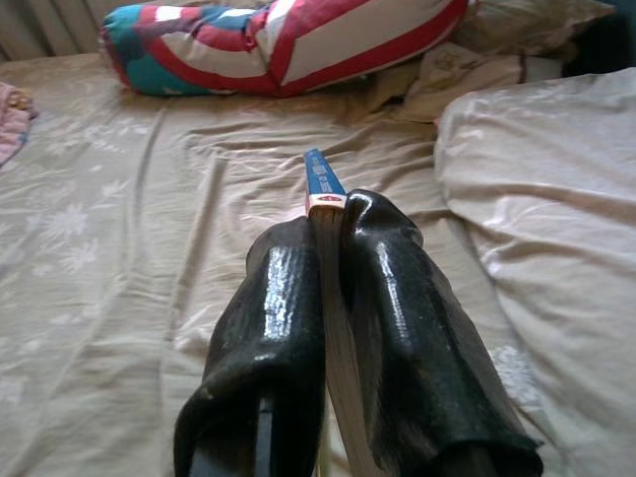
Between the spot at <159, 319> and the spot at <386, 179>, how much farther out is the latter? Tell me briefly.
Just about 0.183 m.
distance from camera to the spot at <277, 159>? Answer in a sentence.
It's about 0.770 m away.
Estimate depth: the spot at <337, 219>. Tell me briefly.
About 0.093 m.
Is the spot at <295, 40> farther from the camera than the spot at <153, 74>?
No.
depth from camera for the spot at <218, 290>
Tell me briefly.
0.536 m from the camera.
